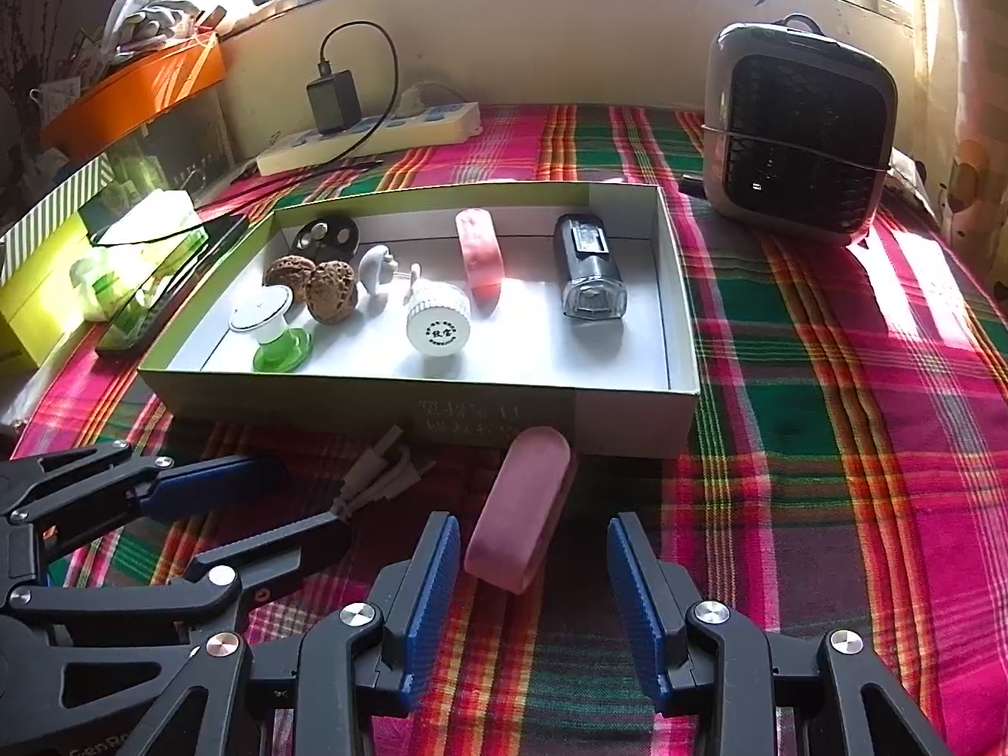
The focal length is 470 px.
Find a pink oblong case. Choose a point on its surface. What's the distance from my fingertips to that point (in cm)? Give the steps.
Where the fingertips would meet: pixel (532, 536), depth ≈ 12.9 cm
Pink oblong case: pixel (523, 506), depth ≈ 12.4 cm
Forward = object depth - fingertip depth = 12.4 - 12.9 = -0.5 cm
Right of the fingertips ≈ -0.3 cm
Down from the fingertips ≈ -1.0 cm
Straight-line distance = sqrt(forward^2 + right^2 + down^2) = sqrt((-0.5)^2 + (-0.3)^2 + (-1.0)^2) = 1.2 cm
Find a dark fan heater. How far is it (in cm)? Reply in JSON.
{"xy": [802, 136], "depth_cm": 19.2}
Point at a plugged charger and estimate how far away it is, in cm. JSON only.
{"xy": [334, 102], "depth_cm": 37.7}
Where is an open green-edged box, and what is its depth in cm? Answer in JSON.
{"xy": [381, 401], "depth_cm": 15.1}
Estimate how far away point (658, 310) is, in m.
0.205
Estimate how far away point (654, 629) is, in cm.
7.4
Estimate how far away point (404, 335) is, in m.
0.209
